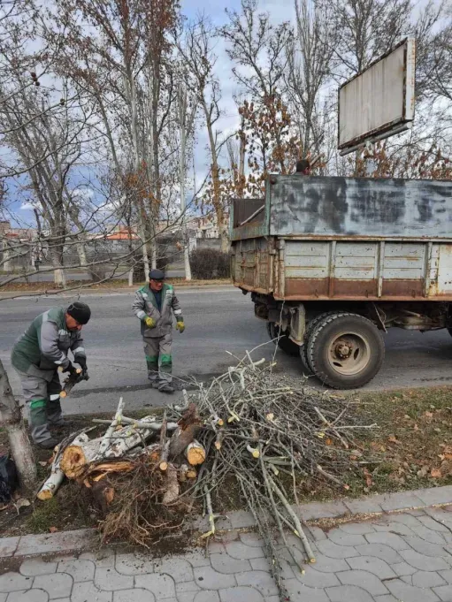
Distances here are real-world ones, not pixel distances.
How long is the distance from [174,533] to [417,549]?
147 centimetres

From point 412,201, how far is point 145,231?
3.03 metres

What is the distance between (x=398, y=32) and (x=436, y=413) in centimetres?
2023

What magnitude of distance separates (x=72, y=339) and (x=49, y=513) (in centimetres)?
168

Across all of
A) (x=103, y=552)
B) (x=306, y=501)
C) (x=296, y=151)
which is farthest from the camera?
(x=296, y=151)

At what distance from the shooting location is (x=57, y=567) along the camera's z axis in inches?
95.7

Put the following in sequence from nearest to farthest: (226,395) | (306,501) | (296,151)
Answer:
(306,501), (226,395), (296,151)

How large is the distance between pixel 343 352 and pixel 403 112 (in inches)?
146

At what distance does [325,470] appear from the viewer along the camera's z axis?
3266mm

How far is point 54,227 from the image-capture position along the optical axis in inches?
122

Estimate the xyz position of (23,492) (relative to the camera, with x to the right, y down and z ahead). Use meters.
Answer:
(-1.49, 1.41, 3.10)

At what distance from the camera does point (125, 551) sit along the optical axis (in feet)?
8.28

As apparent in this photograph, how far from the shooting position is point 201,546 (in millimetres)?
2574

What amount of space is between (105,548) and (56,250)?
197 centimetres

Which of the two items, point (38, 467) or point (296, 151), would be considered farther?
point (296, 151)

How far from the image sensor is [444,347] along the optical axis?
7203 millimetres

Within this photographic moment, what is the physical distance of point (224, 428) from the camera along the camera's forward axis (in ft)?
10.5

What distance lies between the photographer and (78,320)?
3.80 metres

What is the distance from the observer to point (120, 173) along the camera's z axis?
3938 mm

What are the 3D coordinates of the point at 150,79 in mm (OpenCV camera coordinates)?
(-3267, -9647, 18391)

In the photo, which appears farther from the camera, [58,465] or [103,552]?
[58,465]

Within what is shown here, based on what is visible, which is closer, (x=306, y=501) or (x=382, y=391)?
(x=306, y=501)

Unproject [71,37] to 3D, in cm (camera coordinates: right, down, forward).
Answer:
(-134, -228, 367)
